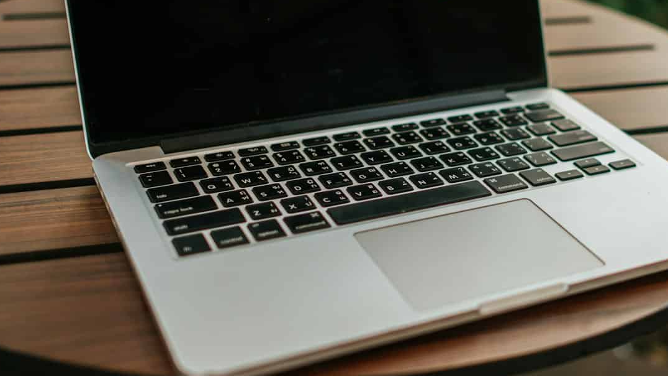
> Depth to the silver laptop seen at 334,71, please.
72.4 centimeters
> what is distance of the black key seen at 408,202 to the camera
63.5 centimeters
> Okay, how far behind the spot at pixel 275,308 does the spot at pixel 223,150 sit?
13.5 centimeters
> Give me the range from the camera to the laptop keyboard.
66.2 centimeters
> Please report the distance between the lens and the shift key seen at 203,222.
59.9 centimeters
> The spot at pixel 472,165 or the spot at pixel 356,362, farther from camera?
the spot at pixel 472,165
